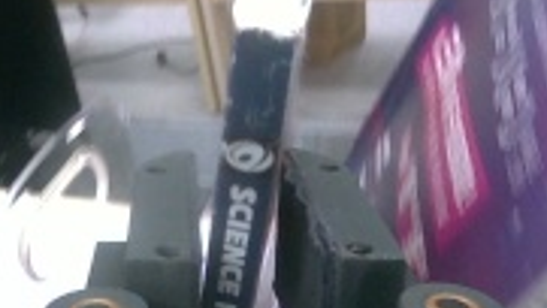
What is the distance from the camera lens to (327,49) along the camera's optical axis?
80.45 inches

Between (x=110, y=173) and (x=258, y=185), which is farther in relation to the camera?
(x=110, y=173)

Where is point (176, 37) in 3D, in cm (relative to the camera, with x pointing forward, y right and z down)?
(231.3, -34.6, -41.2)

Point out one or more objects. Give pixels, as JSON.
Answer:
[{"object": "upright book", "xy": [237, 282]}]

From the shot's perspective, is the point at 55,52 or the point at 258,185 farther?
the point at 55,52

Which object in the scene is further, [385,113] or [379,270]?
[385,113]

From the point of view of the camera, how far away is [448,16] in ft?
0.870

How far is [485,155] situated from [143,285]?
126 mm

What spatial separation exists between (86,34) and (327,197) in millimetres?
2493

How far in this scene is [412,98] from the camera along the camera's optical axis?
0.266 metres

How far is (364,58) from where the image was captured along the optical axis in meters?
2.055

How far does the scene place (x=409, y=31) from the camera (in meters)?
2.170

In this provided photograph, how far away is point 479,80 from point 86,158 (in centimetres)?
20.4

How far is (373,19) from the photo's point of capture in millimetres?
2263

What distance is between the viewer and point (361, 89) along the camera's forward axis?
191.1 centimetres

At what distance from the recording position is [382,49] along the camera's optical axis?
209.1 cm

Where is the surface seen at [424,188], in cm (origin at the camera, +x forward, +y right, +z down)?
(21.1, 4.5, 1.1)

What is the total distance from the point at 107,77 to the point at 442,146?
2042 mm
